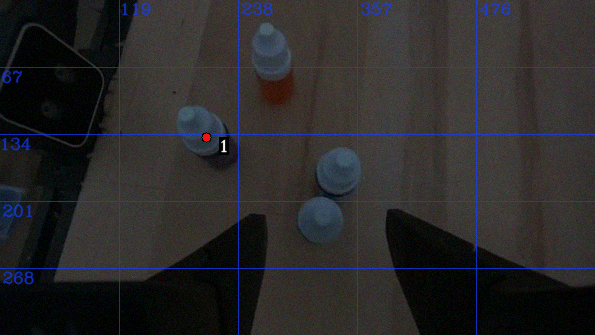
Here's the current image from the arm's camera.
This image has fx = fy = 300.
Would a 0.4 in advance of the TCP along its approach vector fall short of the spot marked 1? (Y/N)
Y.
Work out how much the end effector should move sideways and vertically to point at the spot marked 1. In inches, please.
1.9 left; 1.0 up
